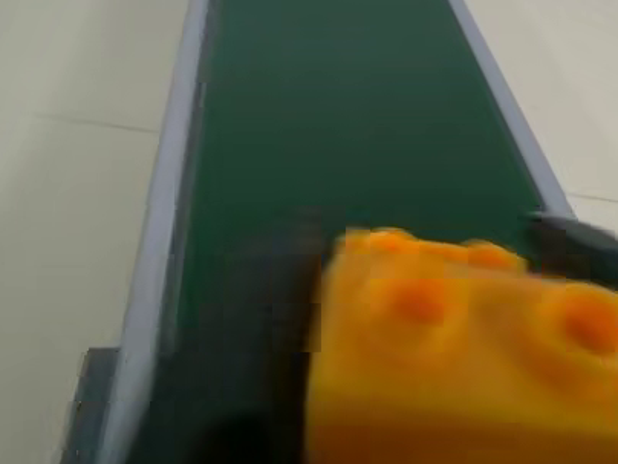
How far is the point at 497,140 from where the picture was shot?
0.156 m

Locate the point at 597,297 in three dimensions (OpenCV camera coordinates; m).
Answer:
(0.031, 0.007, 0.062)

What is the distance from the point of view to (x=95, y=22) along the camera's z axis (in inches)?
12.66

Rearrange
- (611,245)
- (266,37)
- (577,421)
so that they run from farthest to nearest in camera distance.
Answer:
(266,37), (611,245), (577,421)

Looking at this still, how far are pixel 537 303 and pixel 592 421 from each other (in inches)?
0.50

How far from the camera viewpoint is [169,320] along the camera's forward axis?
10.6cm

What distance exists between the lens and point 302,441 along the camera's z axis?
6.5 cm

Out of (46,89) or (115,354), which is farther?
(46,89)

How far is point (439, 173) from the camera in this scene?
142 mm

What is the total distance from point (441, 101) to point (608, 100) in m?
0.192

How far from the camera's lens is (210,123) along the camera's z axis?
0.149m

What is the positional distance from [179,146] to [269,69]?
0.042 m

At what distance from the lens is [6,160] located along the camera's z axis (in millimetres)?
239

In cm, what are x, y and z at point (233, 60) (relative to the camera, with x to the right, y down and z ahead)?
(-2.1, -4.9, 17.1)

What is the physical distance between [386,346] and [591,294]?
0.075 ft

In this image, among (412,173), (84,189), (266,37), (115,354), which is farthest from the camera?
(84,189)

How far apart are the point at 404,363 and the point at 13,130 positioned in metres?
0.236

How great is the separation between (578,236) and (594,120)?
0.785 ft

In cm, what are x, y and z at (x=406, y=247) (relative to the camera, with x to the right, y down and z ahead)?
(1.2, 0.2, 7.5)

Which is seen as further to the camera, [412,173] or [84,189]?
[84,189]

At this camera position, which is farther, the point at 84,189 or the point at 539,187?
the point at 84,189

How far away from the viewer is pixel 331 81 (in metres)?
0.169

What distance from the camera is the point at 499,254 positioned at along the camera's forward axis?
7.8 centimetres
